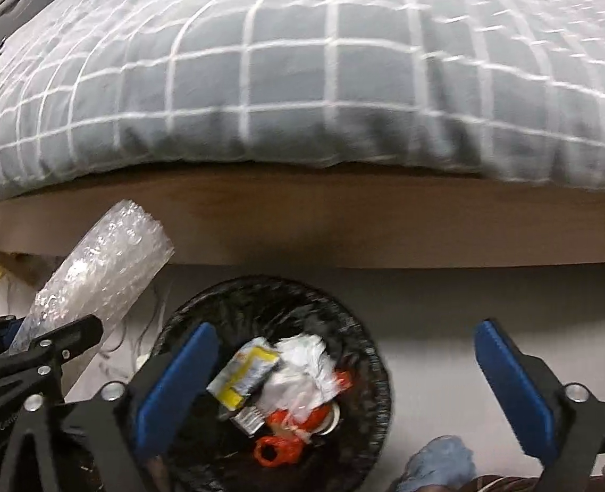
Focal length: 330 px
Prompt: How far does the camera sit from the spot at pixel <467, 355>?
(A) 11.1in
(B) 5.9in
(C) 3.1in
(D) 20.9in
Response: D

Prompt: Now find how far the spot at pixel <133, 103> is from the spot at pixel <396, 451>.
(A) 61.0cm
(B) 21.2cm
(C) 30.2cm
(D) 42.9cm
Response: A

